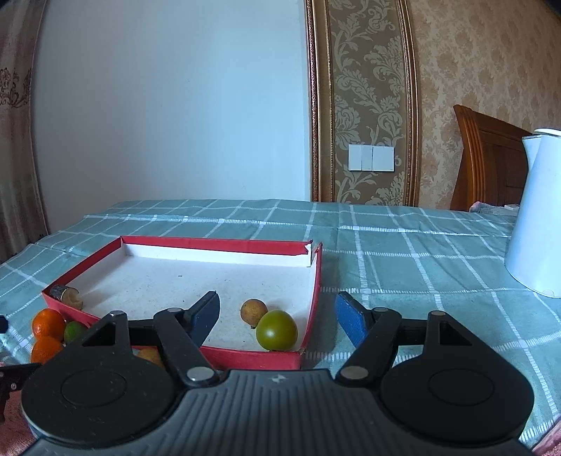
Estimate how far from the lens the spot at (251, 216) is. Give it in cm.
55.0 centimeters

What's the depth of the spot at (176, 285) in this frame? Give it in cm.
30.3 centimeters

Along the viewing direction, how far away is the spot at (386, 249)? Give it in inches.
15.1 inches

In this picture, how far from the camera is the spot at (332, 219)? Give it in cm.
51.9 centimeters

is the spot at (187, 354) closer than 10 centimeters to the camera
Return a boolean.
true

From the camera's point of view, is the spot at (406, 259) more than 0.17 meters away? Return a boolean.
true

